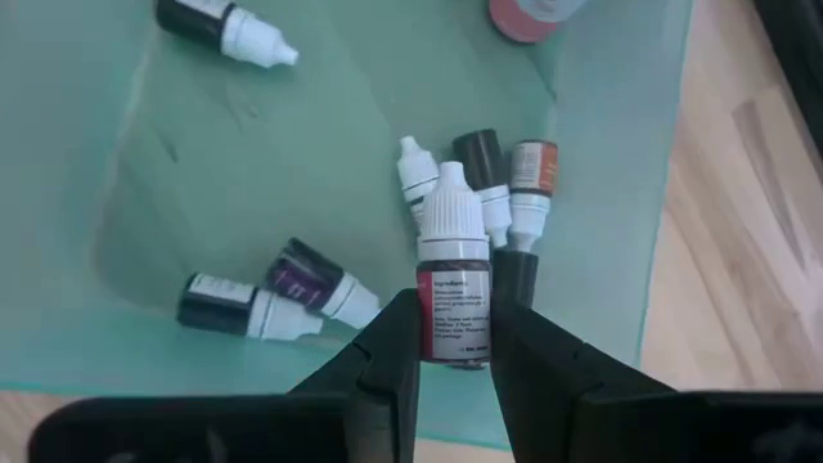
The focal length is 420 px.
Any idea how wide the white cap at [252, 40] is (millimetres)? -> 15 mm
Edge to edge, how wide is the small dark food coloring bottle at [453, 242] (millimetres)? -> 16 mm
